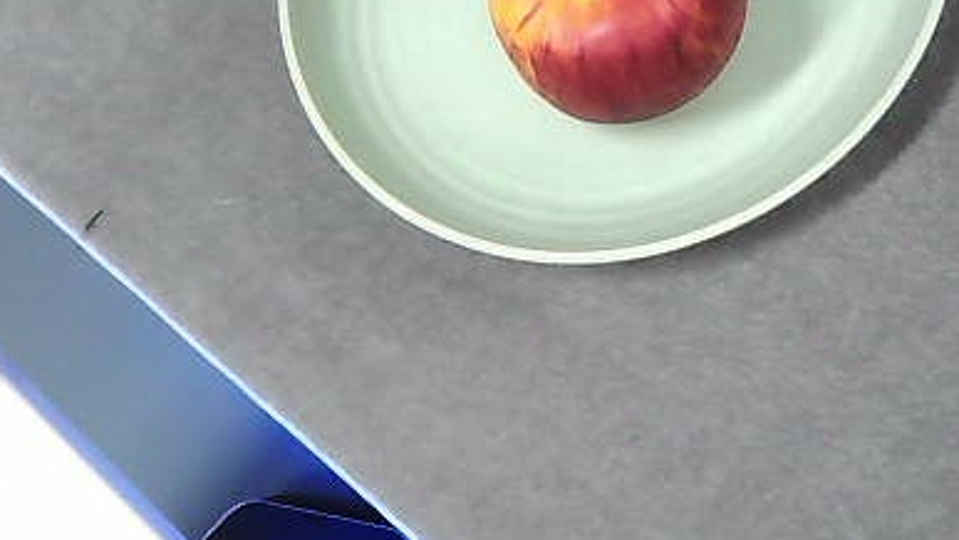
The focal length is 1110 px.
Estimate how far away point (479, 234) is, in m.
0.34
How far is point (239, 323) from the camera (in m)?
0.36
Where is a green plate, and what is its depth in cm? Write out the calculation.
Position in the image: (412, 92)
Endpoints: (283, 38), (930, 38)
Size in pixels = 930 - 283 = 647 px
Physical size ≈ 19.2 cm
Distance from the camera = focal length · physical size / size in pixels = 1110 · 19.2 / 647 = 32.9 cm
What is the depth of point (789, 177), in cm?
31.3
